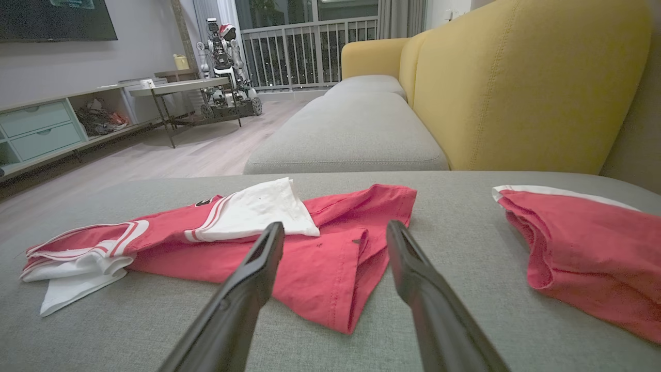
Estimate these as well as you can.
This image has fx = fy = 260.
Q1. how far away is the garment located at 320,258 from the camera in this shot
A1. Around 233 millimetres

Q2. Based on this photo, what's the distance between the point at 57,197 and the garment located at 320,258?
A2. Around 1988 millimetres

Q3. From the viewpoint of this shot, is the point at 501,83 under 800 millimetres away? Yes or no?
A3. Yes

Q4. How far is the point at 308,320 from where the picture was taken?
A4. Around 208 millimetres

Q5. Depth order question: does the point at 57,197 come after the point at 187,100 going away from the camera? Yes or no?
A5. No

